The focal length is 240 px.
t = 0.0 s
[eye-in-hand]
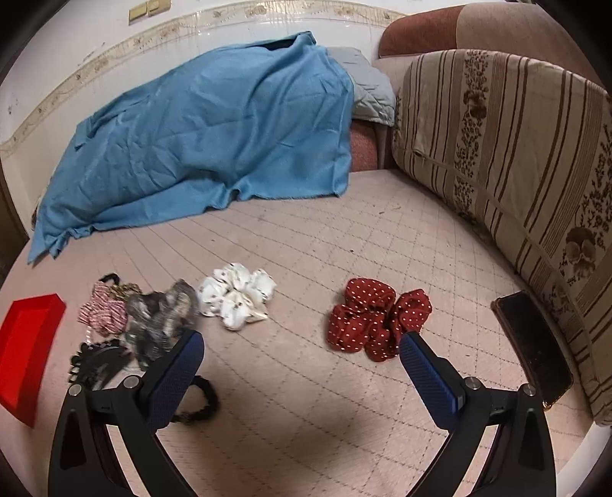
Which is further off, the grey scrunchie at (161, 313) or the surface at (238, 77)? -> the surface at (238, 77)
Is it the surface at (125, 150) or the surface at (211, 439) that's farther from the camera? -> the surface at (125, 150)
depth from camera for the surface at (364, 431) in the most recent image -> 148 mm
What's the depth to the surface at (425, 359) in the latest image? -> 80 mm
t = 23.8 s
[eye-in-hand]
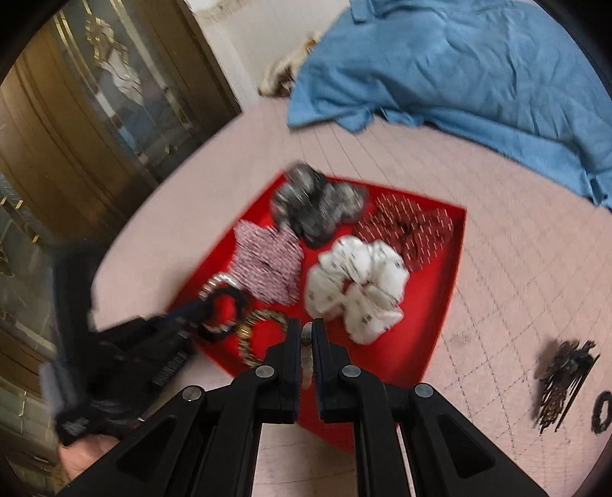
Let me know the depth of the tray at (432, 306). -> 177 mm
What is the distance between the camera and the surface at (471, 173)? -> 254 mm
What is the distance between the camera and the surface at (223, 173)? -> 434 mm
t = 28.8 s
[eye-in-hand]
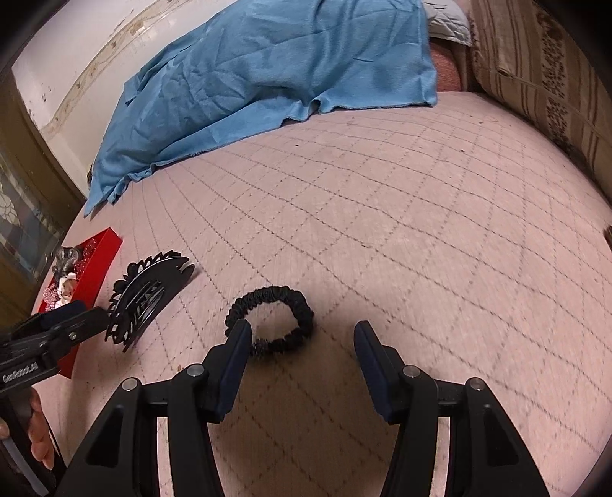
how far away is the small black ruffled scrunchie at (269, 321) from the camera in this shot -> 151 mm
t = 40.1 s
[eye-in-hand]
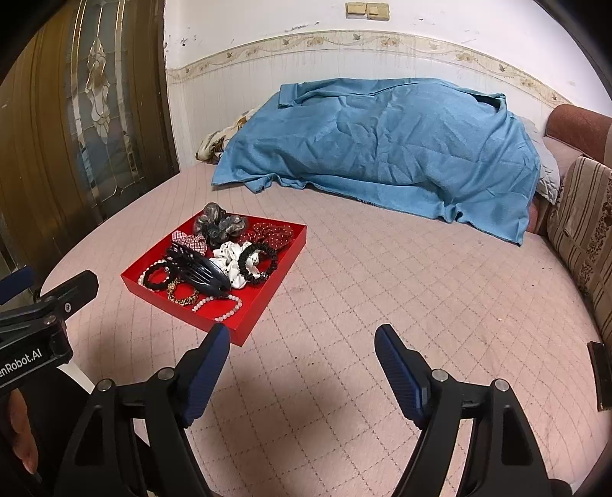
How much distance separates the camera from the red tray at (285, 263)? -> 343 mm
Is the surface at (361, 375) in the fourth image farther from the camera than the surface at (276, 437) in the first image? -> yes
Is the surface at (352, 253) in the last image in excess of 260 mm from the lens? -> yes
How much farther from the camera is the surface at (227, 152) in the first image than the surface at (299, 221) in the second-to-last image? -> 223 mm
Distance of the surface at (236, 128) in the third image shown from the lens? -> 396 mm
